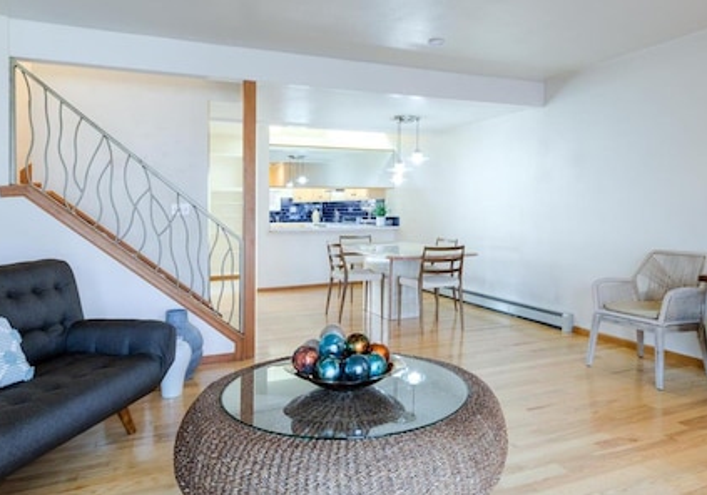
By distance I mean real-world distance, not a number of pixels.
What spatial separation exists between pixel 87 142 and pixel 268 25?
2.24m

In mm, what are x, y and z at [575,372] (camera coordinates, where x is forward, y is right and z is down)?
(3745, 1592, 891)

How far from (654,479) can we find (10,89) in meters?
4.30

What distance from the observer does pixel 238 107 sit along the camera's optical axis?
5599 millimetres

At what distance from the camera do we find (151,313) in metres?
3.87

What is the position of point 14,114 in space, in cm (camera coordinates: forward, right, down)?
(367, -223, -87)

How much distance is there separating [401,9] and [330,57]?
1.18 m

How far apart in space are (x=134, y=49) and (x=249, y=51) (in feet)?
2.67

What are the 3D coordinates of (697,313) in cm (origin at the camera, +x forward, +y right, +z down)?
(348, 231, 44)

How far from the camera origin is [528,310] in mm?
5473

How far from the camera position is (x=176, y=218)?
519 centimetres

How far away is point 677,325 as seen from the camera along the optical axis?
134 inches

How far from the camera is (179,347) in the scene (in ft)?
11.3

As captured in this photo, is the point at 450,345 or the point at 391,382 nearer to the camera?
the point at 391,382

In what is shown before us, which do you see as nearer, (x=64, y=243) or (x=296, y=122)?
(x=64, y=243)

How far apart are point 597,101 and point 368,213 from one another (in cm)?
489

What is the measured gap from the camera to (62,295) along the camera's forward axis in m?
2.98

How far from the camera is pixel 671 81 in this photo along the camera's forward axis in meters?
4.01

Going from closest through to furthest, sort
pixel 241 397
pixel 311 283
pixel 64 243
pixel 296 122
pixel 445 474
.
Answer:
1. pixel 445 474
2. pixel 241 397
3. pixel 64 243
4. pixel 296 122
5. pixel 311 283

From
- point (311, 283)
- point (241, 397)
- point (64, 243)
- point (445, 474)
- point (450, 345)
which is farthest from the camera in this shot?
point (311, 283)

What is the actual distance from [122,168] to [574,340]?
14.3 feet

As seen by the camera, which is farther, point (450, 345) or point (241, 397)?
point (450, 345)

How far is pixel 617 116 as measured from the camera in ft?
14.7
